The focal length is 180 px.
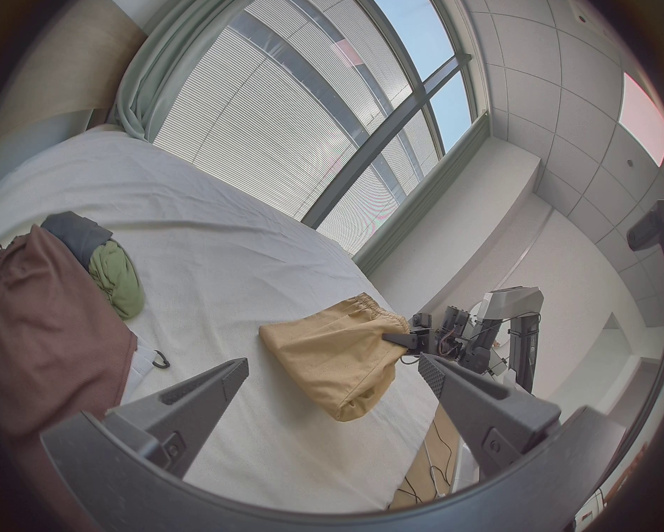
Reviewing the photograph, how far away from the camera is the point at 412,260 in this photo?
2103 mm

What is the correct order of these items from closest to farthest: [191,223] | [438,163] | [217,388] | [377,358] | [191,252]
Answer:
[217,388]
[377,358]
[191,252]
[191,223]
[438,163]

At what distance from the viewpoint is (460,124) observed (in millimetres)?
1649

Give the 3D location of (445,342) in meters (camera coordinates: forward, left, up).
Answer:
(0.333, -0.241, -0.161)

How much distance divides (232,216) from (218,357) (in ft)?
1.98

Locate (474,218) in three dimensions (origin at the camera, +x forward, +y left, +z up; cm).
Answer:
(176.4, -166.2, 55.8)

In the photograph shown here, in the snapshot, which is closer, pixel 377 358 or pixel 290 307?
pixel 377 358

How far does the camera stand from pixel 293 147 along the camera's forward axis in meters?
1.13

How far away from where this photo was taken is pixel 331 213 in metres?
1.63

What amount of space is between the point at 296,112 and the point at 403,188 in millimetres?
1379

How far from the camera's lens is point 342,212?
168.5 cm

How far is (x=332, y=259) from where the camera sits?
48.12 inches

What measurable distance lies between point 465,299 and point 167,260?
2940mm

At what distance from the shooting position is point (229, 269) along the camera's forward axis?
0.44 meters

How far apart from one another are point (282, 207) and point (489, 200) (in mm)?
2299

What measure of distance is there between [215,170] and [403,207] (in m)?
1.80

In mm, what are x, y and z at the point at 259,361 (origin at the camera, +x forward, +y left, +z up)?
(309, 138, -182)

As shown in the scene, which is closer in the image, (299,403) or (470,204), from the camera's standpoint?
(299,403)

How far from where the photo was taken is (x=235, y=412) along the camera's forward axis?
204 millimetres

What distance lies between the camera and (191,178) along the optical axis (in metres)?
0.66

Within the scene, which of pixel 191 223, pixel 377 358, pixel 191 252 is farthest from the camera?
pixel 191 223

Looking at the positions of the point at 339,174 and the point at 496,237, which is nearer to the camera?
the point at 339,174

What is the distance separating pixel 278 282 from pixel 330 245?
3.256 feet
